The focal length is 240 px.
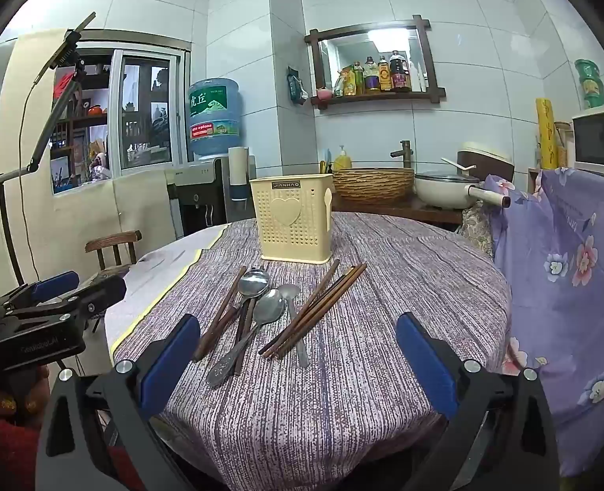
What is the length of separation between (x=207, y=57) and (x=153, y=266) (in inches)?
54.93

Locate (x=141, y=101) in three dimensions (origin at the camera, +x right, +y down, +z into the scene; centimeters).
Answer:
(-84.5, -76.4, 91.5)

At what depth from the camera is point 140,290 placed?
362 mm

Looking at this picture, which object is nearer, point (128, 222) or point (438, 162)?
point (128, 222)

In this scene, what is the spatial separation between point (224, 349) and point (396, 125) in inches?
52.64

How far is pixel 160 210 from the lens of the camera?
42.04 inches

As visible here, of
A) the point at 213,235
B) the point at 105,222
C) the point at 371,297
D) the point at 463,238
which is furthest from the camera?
the point at 105,222

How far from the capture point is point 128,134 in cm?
89.8

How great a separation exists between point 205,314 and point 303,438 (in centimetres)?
21.4

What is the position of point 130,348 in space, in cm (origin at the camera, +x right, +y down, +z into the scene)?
(-20.5, 12.4, 21.9)

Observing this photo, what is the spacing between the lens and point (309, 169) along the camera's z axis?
1.353 meters

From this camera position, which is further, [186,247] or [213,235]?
[213,235]

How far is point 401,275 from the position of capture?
366 millimetres

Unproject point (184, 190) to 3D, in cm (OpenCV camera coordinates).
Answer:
(-57.3, -27.0, 107.7)

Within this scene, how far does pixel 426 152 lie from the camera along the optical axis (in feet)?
3.677

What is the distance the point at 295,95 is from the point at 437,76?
79.9 centimetres

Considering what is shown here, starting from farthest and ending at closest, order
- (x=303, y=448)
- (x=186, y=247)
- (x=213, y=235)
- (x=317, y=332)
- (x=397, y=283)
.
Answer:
(x=213, y=235) → (x=186, y=247) → (x=397, y=283) → (x=317, y=332) → (x=303, y=448)

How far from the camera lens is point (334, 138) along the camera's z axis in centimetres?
134.2

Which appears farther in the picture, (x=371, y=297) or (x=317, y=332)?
(x=371, y=297)

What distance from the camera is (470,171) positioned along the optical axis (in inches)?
31.11

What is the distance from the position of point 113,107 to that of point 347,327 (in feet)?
4.180

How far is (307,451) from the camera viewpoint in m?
0.131

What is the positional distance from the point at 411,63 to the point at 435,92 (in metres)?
0.200
